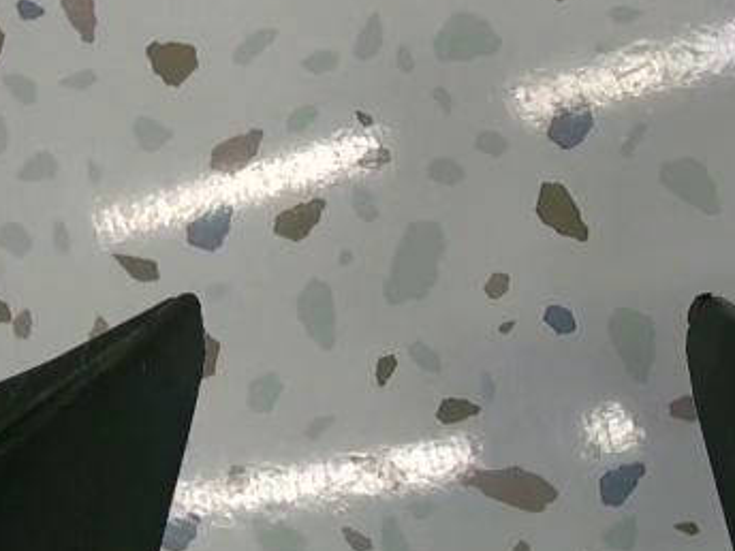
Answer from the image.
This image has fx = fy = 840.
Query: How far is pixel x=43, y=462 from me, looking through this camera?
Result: ~9.7 cm
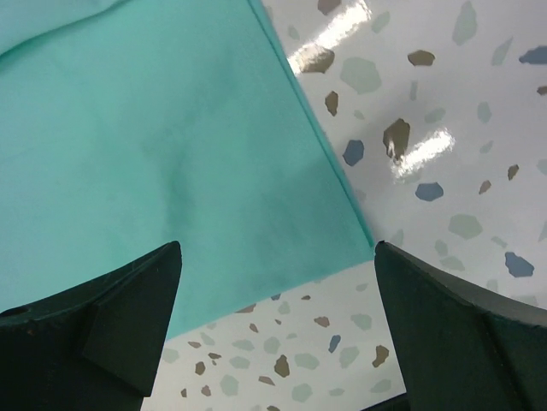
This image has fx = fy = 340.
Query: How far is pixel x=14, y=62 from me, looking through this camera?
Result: ~21.9 cm
